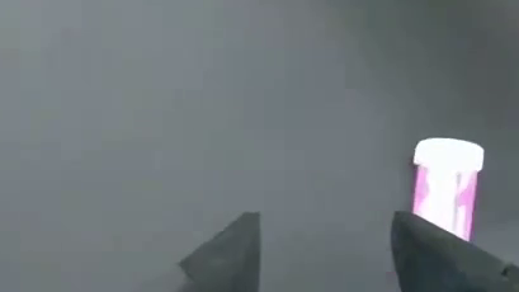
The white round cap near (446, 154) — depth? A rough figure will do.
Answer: roughly 18cm
